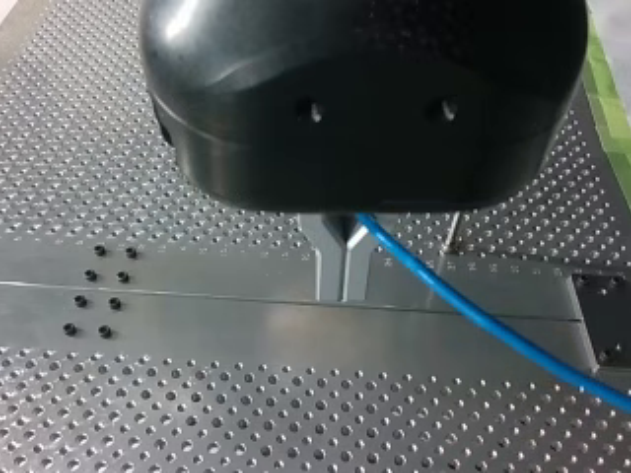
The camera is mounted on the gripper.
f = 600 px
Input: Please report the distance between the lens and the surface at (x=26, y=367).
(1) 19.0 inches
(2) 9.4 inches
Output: (1) 19.0 inches
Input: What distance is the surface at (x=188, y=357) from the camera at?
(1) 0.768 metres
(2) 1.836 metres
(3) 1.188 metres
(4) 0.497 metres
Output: (4) 0.497 metres
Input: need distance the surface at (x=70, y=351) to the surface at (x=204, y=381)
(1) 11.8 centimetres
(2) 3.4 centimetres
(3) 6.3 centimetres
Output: (1) 11.8 centimetres
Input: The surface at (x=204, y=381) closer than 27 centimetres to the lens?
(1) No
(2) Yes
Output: (1) No
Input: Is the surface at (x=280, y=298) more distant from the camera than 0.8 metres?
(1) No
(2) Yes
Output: (1) No
